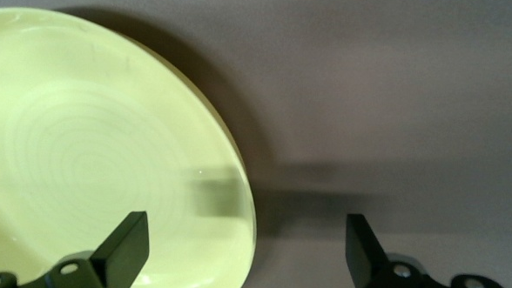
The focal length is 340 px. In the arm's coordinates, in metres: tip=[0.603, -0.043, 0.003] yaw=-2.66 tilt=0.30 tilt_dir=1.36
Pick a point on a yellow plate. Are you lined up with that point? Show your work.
Yellow plate: at (105, 133)
Going straight down, the gripper lands at: (250, 222)
Error right in the image ≈ -0.074 m
Error up in the image ≈ 0.041 m
Image right, in the arm's axes = (cos(yaw), sin(yaw)) = (cos(-2.66), sin(-2.66)) = (-0.886, -0.463)
Image up, in the arm's axes = (-sin(yaw), cos(yaw)) = (0.463, -0.886)
Move = error right · image right + error up · image up = -0.074 · (-0.886, -0.463) + 0.041 · (0.463, -0.886) = (0.085, -0.002) m
New position = tip + move = (0.603, -0.043) + (0.085, -0.002) = (0.688, -0.045) m
Distance to move = √(0.085² + (-0.002)²) = 0.085 m
Lined up (within 0.02 m)? 0.085 ≥ 0.02, so no
